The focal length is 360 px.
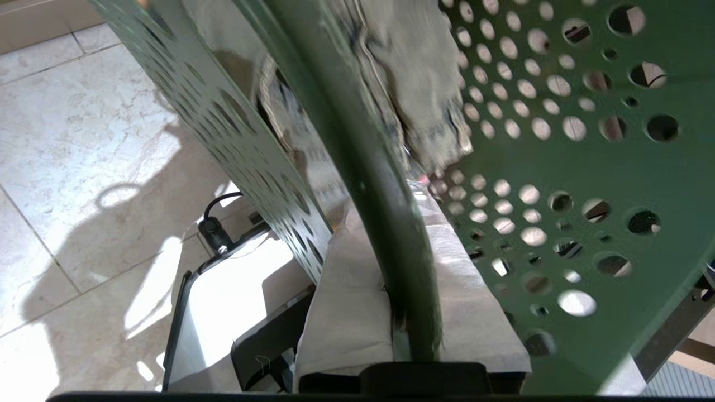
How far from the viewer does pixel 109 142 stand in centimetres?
59.9

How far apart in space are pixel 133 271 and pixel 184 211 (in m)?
0.129

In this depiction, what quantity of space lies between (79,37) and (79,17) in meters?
0.031

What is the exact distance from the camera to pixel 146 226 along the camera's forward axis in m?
0.630

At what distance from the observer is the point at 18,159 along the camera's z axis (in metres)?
0.550

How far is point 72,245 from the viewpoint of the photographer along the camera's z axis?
1.951 feet

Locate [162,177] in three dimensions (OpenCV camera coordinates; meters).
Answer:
(-0.340, -0.048, 0.633)

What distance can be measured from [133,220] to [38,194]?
135mm

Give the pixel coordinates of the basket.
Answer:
(558, 167)

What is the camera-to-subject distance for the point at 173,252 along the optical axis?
644 millimetres

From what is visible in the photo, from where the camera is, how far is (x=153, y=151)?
24.63 inches

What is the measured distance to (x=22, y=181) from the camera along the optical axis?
55.4 cm

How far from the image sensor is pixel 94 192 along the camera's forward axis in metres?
0.595

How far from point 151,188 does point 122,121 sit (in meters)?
0.118

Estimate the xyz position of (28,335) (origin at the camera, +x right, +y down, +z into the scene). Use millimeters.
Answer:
(-520, 207, 573)
